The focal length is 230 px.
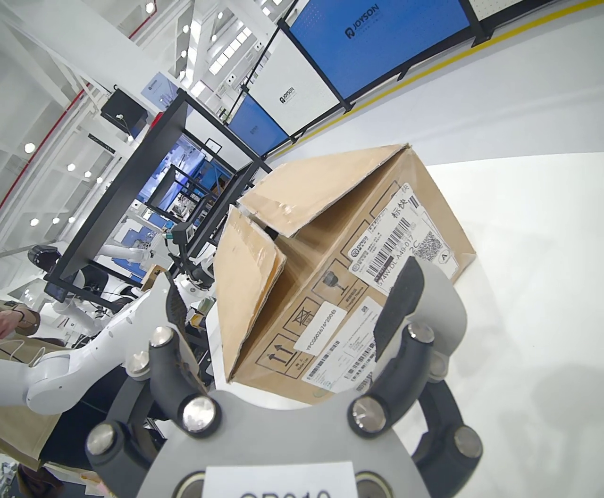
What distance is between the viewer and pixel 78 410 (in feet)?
2.104

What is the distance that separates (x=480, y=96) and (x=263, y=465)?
192.0 cm

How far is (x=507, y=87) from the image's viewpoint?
3.746 ft

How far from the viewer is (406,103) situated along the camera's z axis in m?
1.865

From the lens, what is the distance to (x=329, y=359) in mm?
214

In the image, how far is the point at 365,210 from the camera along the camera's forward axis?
183 mm

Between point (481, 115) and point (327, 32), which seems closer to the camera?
point (481, 115)

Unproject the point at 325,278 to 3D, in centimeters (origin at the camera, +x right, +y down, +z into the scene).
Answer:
(2.4, 2.6, 18.6)

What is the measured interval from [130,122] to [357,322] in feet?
13.639

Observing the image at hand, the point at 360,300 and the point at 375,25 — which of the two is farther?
the point at 375,25

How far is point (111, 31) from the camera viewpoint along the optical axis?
103.58 inches

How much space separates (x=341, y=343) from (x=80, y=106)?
6581mm

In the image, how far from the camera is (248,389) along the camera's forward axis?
0.419m

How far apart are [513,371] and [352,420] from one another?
215mm

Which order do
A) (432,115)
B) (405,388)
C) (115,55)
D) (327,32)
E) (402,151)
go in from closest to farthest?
(405,388) → (402,151) → (432,115) → (327,32) → (115,55)

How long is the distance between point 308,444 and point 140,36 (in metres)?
6.406

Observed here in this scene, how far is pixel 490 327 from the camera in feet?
0.674

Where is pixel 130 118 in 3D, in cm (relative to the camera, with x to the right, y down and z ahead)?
(-231.4, -181.5, 305.7)

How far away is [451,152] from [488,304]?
1.366 metres

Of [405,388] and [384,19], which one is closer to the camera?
[405,388]

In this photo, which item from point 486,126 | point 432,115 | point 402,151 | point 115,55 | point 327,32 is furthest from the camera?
point 115,55

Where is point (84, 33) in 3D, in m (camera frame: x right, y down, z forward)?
(-2.743, -2.801, 2.566)

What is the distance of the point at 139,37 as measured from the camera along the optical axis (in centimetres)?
397.1
